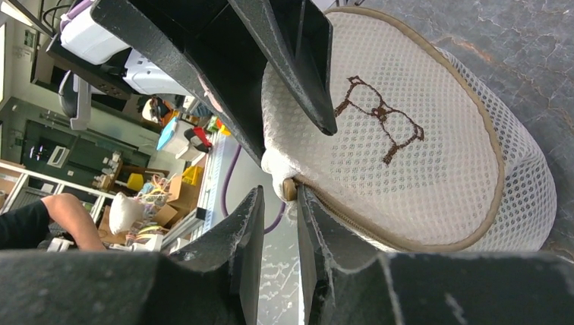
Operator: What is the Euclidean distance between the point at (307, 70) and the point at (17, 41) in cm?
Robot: 559.8 cm
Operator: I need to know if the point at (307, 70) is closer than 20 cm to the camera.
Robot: yes
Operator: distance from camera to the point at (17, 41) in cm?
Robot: 420.1 cm
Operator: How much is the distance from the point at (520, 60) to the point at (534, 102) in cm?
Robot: 4.9 cm
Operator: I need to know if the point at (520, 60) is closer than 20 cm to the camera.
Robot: no
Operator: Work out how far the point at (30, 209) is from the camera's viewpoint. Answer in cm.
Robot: 88.5 cm
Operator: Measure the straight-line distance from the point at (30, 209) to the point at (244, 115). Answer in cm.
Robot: 99.5 cm
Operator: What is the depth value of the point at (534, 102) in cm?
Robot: 27.2 cm
